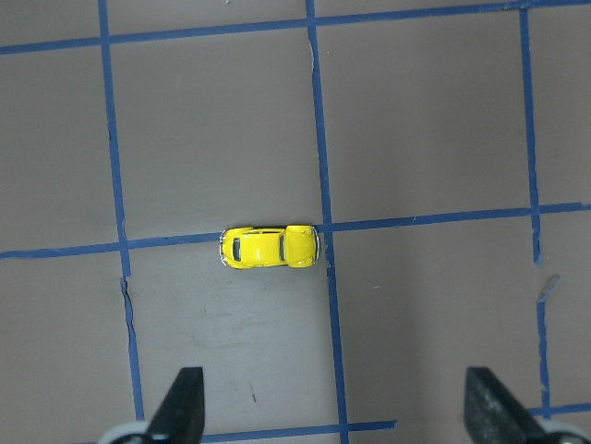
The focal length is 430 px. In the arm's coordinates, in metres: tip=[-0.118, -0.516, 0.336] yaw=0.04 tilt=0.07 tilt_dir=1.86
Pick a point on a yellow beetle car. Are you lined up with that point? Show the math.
Yellow beetle car: at (249, 247)
Spot straight below the gripper: (314, 264)
Error right in the image ≈ -0.070 m
Error up in the image ≈ 0.022 m
Image right, in the arm's axes = (cos(yaw), sin(yaw)) = (cos(0.04), sin(0.04)) = (0.999, 0.040)
Image up, in the arm's axes = (-sin(yaw), cos(yaw)) = (-0.040, 0.999)
Move = error right × image right + error up × image up = -0.070 × (0.999, 0.040) + 0.022 × (-0.040, 0.999) = (-0.071, 0.019) m
Goal = tip + move = (-0.118, -0.516) + (-0.071, 0.019) = (-0.189, -0.497) m
Distance to move = √((-0.071)² + 0.019²) = 0.073 m
Lined up (within 0.02 m)? 0.073 ≥ 0.02, so no
